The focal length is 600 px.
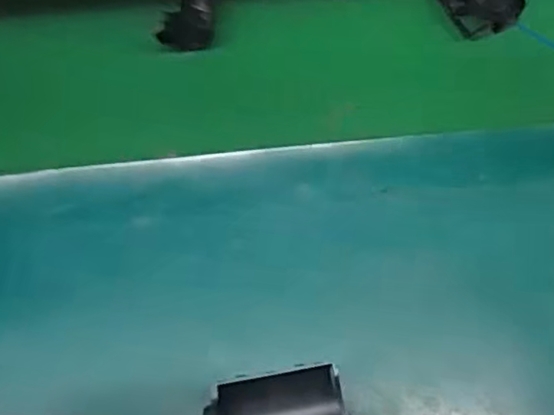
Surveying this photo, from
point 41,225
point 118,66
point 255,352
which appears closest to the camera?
point 255,352

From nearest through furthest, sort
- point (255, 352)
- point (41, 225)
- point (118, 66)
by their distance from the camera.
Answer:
point (255, 352)
point (41, 225)
point (118, 66)

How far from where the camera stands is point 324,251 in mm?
369

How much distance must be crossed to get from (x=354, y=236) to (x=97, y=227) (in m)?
0.158

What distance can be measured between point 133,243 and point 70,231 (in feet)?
0.125

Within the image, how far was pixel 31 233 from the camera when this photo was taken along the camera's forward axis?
378mm

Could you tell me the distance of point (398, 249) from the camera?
1.204 ft

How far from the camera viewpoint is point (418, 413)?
32.6 cm

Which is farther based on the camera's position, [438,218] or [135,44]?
[135,44]

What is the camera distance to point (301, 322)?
0.355 meters

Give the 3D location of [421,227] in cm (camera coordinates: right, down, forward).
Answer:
(9.0, 1.2, 36.9)

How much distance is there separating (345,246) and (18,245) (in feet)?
0.640

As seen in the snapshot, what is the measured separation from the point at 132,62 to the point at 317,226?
21.5cm

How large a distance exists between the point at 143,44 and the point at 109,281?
204 millimetres

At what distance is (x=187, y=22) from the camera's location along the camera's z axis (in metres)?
0.404

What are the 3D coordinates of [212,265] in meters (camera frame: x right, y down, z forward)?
(-0.038, 0.034, 0.368)

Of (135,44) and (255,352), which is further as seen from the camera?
(135,44)

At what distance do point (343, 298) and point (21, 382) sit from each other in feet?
0.625

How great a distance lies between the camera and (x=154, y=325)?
359 millimetres

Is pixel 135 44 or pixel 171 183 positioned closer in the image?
pixel 171 183

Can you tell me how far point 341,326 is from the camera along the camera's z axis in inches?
13.90

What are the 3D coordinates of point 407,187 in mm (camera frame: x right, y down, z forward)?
(83, -12, 375)

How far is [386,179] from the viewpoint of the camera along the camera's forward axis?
0.378 m
